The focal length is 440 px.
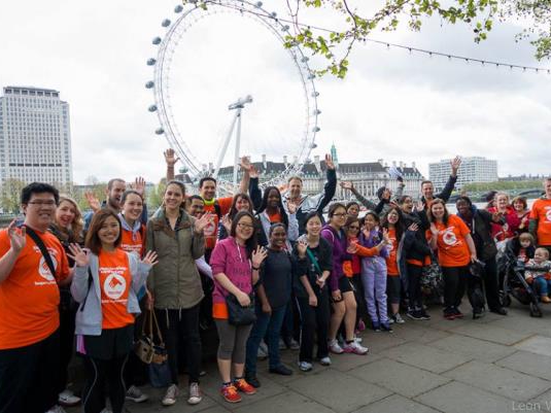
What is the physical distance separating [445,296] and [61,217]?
473 cm

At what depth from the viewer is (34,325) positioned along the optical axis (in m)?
2.93

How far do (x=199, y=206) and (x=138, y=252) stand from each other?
975 millimetres

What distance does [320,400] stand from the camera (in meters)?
3.59

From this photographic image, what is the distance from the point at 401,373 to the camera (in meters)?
4.07

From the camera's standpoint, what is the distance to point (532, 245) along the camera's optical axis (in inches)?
249

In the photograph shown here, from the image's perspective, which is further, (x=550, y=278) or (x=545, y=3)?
(x=545, y=3)

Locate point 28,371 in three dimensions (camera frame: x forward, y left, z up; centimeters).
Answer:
(291, 159, -106)

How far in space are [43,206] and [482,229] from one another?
5.37 m

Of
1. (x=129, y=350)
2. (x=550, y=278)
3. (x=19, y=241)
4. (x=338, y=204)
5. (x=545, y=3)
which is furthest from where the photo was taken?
(x=545, y=3)

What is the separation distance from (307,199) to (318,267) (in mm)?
1575

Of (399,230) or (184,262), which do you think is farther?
(399,230)

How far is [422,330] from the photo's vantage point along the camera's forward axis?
5399 millimetres

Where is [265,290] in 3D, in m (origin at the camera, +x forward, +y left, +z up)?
(4.17, 0.10, -0.79)

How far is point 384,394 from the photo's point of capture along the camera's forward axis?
143 inches

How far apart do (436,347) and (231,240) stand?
2573mm

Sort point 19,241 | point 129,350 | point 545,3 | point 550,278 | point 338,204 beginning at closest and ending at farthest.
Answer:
point 19,241 → point 129,350 → point 338,204 → point 550,278 → point 545,3

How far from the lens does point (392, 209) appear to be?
5.83 metres

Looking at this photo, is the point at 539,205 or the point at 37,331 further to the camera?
the point at 539,205

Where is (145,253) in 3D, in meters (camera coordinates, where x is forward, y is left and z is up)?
(3.81, 1.10, -0.40)

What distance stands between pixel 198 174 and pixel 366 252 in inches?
541

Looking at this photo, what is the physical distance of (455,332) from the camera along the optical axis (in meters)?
5.26

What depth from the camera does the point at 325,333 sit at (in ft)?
14.6
